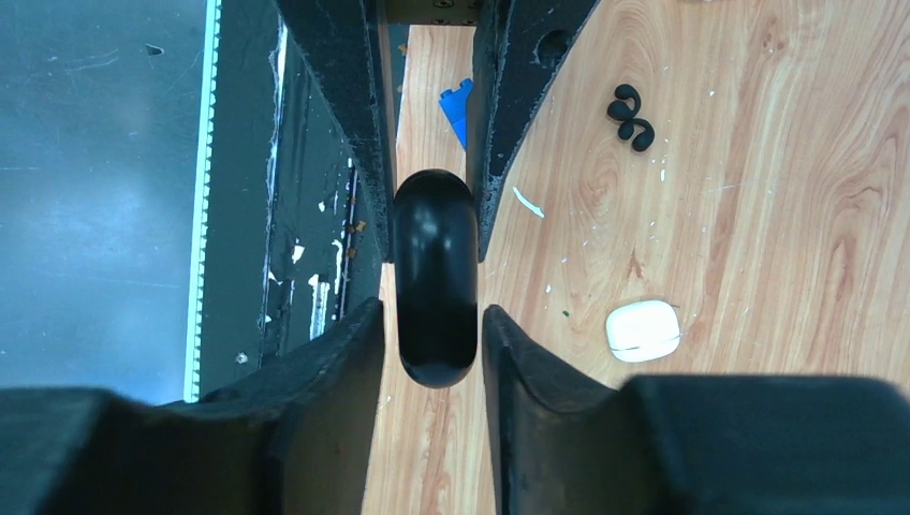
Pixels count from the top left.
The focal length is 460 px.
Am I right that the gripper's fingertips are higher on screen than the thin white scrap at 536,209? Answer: no
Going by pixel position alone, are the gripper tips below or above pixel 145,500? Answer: above
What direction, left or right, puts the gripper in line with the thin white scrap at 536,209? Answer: right
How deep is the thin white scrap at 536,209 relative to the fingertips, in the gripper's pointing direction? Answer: ~18.2 centimetres
